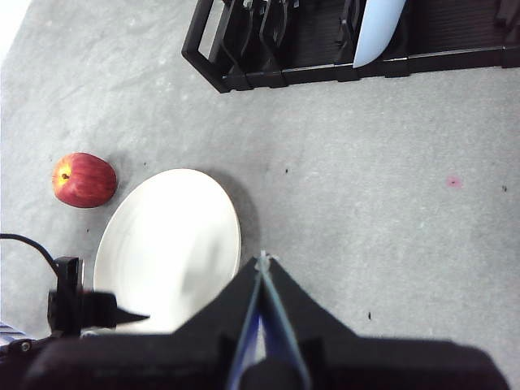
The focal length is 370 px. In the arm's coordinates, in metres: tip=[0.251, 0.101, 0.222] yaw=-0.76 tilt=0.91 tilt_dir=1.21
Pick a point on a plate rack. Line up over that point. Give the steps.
Plate rack: pixel (244, 57)
Going straight down, the gripper lands at: (378, 324)
Gap right in the picture ≈ -0.110 m
Gap up in the picture ≈ 0.301 m
Picture right, in the arm's axes = (cos(yaw), sin(yaw)) = (cos(-0.76), sin(-0.76)) = (0.725, -0.689)
Picture up, in the arm's axes = (-sin(yaw), cos(yaw)) = (0.689, 0.725)
Move = gap right × picture right + gap up × picture up = -0.110 × (0.725, -0.689) + 0.301 × (0.689, 0.725) = (0.128, 0.294) m
Target = tip + move = (0.251, 0.101) + (0.128, 0.294) = (0.379, 0.395) m
Distance to move = √(0.128² + 0.294²) = 0.321 m
Lined up before moving (within 0.02 m)? 0.321 ≥ 0.02, so no
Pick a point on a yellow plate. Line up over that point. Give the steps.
Yellow plate: pixel (166, 244)
Going straight down, the gripper lands at: (378, 324)
Gap right in the picture ≈ -0.232 m
Gap up in the picture ≈ 0.097 m
Picture right, in the arm's axes = (cos(yaw), sin(yaw)) = (cos(-0.76), sin(-0.76)) = (0.725, -0.689)
Picture up, in the arm's axes = (-sin(yaw), cos(yaw)) = (0.689, 0.725)
Move = gap right × picture right + gap up × picture up = -0.232 × (0.725, -0.689) + 0.097 × (0.689, 0.725) = (-0.101, 0.230) m
Target = tip + move = (0.251, 0.101) + (-0.101, 0.230) = (0.150, 0.331) m
Distance to move = √((-0.101)² + 0.230²) = 0.251 m
Lined up before moving (within 0.02 m)? 0.251 ≥ 0.02, so no
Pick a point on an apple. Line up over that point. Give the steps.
Apple: pixel (84, 179)
Going straight down, the gripper lands at: (378, 324)
Gap right in the picture ≈ -0.329 m
Gap up in the picture ≈ 0.179 m
Picture right, in the arm's axes = (cos(yaw), sin(yaw)) = (cos(-0.76), sin(-0.76)) = (0.725, -0.689)
Picture up, in the arm's axes = (-sin(yaw), cos(yaw)) = (0.689, 0.725)
Move = gap right × picture right + gap up × picture up = -0.329 × (0.725, -0.689) + 0.179 × (0.689, 0.725) = (-0.115, 0.356) m
Target = tip + move = (0.251, 0.101) + (-0.115, 0.356) = (0.136, 0.457) m
Distance to move = √((-0.115)² + 0.356²) = 0.374 m
Lined up before moving (within 0.02 m)? 0.374 ≥ 0.02, so no
